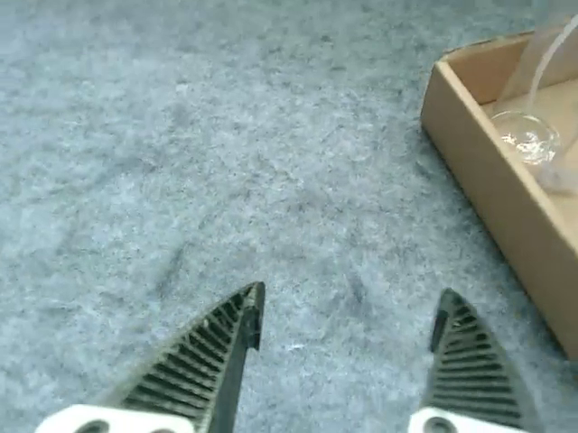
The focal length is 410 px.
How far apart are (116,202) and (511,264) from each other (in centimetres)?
18.8

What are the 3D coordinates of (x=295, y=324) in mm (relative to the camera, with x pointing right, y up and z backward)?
(-2, -46, -174)

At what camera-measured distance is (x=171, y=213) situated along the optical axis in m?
0.20

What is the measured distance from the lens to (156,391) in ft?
0.26

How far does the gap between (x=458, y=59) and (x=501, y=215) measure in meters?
0.08

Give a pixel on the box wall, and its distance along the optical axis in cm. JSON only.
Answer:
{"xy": [479, 176], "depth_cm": 18.3}

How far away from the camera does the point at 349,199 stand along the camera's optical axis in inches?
7.96

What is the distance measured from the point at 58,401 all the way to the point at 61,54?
0.21 meters

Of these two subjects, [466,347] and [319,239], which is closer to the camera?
[466,347]

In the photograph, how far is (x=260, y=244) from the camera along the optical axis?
0.629ft

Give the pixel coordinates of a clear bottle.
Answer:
(536, 136)

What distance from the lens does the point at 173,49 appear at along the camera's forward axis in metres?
0.26

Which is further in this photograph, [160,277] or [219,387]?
[160,277]

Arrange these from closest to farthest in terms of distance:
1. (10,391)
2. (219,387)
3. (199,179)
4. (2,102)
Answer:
(219,387), (10,391), (199,179), (2,102)

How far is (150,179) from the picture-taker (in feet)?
0.69

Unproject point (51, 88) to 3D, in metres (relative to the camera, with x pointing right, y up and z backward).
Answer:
(-0.148, 0.077, -0.244)

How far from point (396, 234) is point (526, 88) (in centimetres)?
11.5

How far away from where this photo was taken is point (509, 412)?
0.08m

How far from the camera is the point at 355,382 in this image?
162 mm
